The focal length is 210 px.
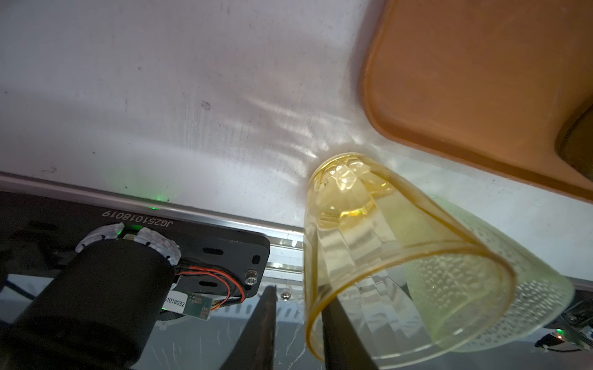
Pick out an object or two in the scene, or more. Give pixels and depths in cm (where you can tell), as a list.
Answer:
- tray (449, 80): 12.2 cm
- pale green glass (539, 297)
- yellow glass (368, 224)
- table (192, 80): 11.4 cm

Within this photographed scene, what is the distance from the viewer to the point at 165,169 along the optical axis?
139mm

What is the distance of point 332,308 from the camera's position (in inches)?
3.08

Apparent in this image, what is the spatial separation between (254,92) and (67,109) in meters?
0.10

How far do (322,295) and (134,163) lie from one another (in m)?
0.14

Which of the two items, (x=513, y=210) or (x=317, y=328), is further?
(x=513, y=210)

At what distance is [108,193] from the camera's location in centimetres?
14.5

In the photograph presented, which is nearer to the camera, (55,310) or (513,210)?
(55,310)

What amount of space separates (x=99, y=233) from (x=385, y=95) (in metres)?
0.20

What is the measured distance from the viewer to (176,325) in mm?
227

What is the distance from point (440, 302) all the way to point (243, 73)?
0.15 m

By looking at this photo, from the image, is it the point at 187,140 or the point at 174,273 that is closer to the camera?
the point at 187,140

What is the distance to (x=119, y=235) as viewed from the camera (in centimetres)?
13.9

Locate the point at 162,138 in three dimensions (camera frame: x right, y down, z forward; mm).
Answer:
(-84, -25, 129)

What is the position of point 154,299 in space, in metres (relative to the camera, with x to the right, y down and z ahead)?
(-0.098, 0.075, 0.142)

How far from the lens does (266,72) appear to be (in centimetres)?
11.5

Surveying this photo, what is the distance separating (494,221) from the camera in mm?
192

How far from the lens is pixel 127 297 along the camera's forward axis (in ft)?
0.41
